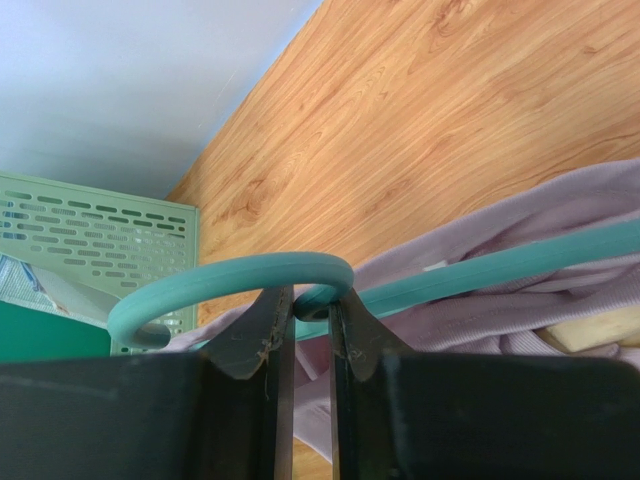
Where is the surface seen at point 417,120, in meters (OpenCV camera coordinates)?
(0.083, -0.103, 0.370)

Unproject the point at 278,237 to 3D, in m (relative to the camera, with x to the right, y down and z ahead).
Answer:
(-0.048, -0.004, 0.494)

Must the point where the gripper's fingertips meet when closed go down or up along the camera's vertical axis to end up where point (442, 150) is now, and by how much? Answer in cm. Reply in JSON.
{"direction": "up", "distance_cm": 8.9}

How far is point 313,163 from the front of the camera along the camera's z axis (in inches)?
18.31

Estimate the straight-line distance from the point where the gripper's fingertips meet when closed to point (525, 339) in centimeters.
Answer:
17.3

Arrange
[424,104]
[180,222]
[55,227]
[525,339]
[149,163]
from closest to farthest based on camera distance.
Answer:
[525,339], [424,104], [55,227], [180,222], [149,163]

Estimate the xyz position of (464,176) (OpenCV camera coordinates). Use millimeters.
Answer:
(111, -49, 330)

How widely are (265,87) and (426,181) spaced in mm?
297

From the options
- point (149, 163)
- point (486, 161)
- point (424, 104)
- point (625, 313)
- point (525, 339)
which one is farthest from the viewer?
point (149, 163)

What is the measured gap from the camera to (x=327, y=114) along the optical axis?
1.503ft

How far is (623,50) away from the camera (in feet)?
0.855

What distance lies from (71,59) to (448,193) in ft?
1.473

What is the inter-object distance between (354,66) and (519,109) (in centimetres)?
19.0

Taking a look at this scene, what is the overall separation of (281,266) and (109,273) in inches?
20.17

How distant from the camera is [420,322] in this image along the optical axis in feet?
0.951

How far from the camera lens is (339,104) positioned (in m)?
0.446

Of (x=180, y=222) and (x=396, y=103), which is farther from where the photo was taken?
(x=180, y=222)

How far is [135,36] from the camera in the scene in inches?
18.91

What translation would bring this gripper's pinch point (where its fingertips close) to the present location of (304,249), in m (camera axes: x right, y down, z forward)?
(-0.015, -0.007, 0.310)

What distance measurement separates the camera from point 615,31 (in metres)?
0.265

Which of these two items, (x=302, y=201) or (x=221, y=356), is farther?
(x=302, y=201)

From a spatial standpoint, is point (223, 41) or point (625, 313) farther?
point (223, 41)

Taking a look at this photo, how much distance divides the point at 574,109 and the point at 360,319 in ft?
0.830

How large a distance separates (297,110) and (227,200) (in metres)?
0.166

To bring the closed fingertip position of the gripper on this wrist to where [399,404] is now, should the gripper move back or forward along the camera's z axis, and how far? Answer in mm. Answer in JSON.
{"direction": "back", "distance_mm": 114}

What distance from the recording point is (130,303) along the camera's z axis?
0.348 feet

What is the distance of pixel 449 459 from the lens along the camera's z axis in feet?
0.099
